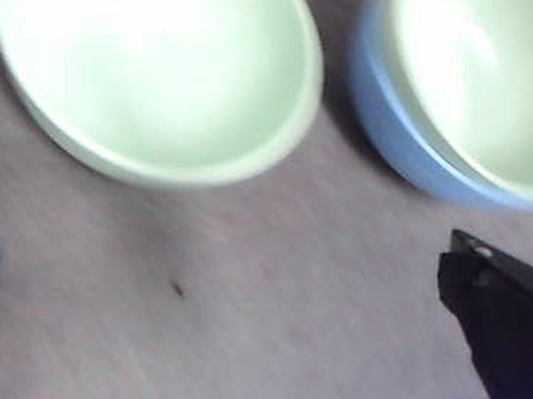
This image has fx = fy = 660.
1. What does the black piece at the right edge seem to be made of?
It looks like dark plastic, possibly with a small metal screw near its tip.
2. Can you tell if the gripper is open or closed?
It can't be told for certain, since only one dark finger-like part is in view at the right edge.
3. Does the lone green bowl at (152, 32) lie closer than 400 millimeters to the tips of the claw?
yes
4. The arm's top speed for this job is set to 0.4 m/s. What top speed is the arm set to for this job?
The arm's top speed is set to 0.4 m/s.
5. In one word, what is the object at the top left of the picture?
Bowl
